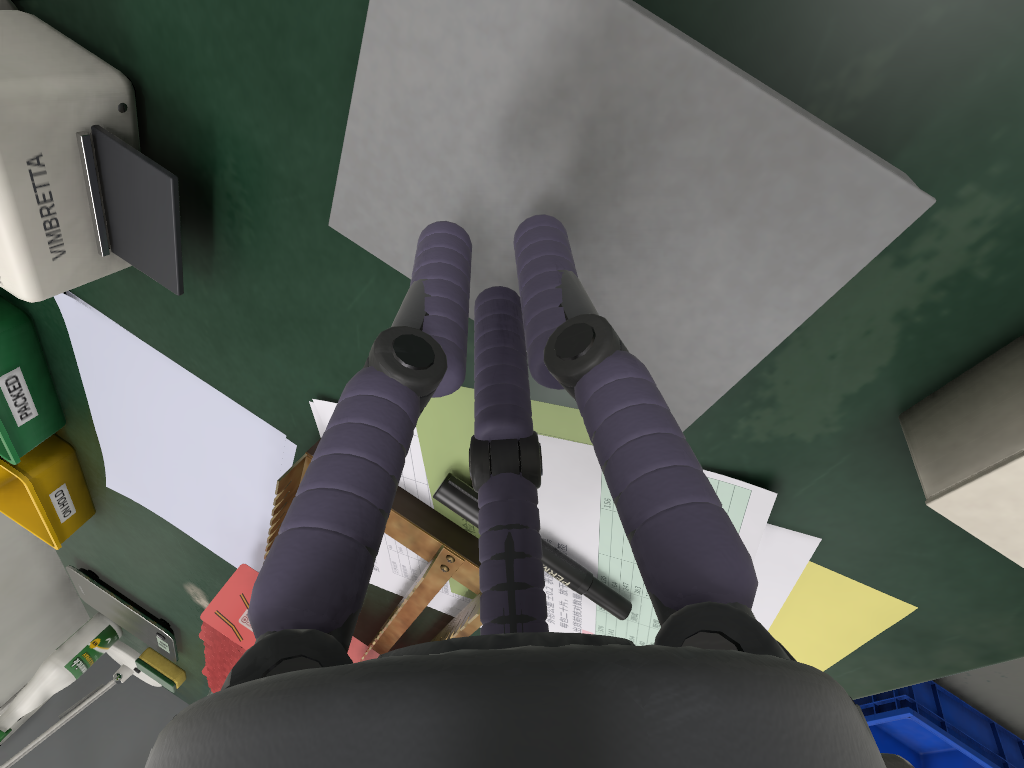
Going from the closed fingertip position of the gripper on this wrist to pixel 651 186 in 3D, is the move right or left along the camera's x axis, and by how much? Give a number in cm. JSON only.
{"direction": "right", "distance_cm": 4.2}

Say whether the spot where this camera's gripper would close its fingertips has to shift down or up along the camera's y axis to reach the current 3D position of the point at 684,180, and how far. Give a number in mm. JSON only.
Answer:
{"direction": "up", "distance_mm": 29}

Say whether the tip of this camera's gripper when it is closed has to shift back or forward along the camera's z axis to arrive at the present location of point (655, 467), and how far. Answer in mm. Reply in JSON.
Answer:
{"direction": "back", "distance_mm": 58}

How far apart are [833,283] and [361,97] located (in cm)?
14.7

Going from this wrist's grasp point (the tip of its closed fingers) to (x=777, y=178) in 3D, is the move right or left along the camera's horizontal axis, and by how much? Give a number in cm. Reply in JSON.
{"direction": "right", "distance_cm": 7.0}

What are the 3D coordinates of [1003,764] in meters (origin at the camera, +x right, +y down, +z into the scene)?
(1.182, 0.915, 1.198)

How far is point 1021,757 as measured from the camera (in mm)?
1238

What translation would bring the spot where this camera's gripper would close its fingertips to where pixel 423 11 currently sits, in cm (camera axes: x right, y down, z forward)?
(-1.9, -7.5, 0.6)

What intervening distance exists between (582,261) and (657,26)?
6.1 centimetres

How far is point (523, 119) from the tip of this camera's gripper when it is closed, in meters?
0.051

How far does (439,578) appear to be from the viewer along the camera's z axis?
0.357m

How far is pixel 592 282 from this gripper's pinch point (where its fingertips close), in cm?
4.3

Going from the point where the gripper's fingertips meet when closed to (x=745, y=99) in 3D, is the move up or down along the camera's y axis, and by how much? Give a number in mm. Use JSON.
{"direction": "up", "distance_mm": 43}

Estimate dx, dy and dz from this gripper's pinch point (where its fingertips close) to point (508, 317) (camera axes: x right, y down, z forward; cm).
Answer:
(0.3, 0.7, 0.5)

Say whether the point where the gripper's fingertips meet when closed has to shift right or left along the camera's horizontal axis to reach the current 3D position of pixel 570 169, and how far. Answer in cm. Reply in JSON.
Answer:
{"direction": "right", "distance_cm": 2.1}

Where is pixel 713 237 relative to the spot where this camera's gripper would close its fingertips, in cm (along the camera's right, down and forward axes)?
(6.0, -1.6, 0.9)

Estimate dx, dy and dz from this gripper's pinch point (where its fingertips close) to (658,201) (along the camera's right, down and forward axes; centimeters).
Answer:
(4.5, -2.6, 1.0)

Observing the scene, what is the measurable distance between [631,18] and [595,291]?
0.070 meters

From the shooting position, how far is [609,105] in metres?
0.129

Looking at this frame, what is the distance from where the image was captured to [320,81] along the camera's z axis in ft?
0.675
